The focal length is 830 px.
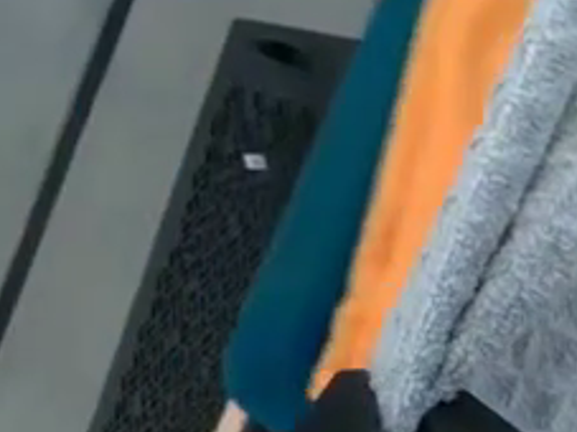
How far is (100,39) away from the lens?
1854 mm

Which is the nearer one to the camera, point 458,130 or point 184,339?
point 458,130

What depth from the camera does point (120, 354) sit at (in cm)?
82.4

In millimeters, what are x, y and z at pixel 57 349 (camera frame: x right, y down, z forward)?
(-492, 286, 1750)

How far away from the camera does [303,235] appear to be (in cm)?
31.7

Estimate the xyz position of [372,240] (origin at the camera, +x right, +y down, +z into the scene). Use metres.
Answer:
(0.031, 0.009, 0.306)

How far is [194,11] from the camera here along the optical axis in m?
1.690

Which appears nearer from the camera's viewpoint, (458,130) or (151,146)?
(458,130)

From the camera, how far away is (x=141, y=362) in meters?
0.804

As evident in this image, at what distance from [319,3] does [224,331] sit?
90.1 centimetres

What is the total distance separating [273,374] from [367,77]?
11.5cm

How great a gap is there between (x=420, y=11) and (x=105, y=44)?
162.7 centimetres

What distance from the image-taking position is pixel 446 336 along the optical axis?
97 mm

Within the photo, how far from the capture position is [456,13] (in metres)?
0.295

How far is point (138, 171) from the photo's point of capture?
5.588ft

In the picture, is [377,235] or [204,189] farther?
[204,189]

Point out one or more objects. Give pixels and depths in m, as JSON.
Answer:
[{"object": "orange towel", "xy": [448, 102], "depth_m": 0.295}]

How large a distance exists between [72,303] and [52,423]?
254 millimetres
